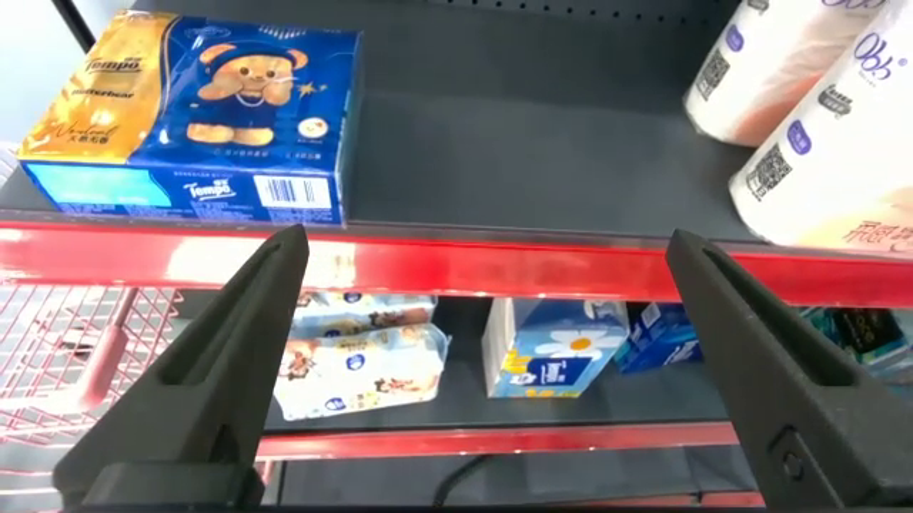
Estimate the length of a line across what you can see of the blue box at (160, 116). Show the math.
Physical size ≈ 15.9 cm
Edge pixels: (49, 106), (347, 133)
Size in the image = √((347 - 49)² + (133 - 106)²) = 299 px
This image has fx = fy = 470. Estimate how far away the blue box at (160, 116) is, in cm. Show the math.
Distance from the camera = focal length · physical size / size in the image = 470 · 15.9 / 299 = 25.0 cm
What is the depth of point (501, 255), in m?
0.302
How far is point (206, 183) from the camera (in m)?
0.250
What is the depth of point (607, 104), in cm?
39.9
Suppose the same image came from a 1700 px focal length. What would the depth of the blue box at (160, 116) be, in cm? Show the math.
Distance from the camera = focal length · physical size / size in the image = 1700 · 15.9 / 299 = 90.4 cm
